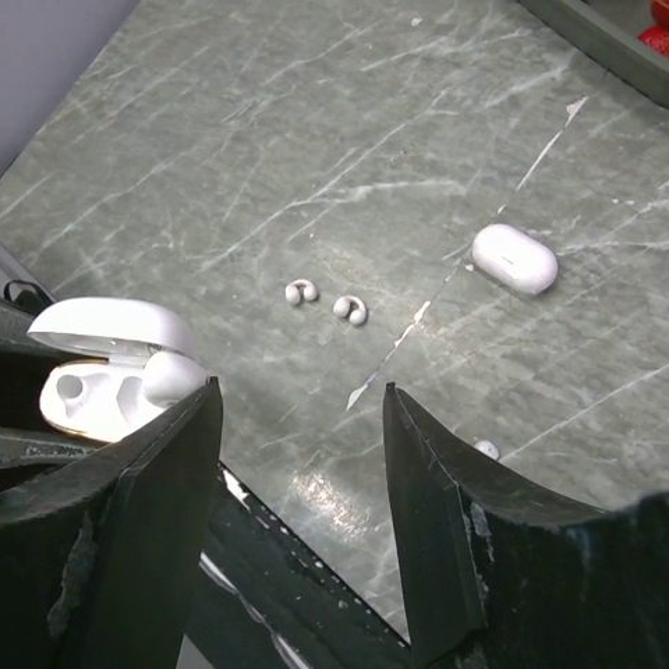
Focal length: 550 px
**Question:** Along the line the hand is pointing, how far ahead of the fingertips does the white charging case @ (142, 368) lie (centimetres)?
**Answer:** 1.4

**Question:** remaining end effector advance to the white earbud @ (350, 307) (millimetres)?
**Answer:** 232

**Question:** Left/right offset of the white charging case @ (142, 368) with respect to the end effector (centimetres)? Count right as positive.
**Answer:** -4.7

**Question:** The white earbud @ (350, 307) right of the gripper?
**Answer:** Yes.

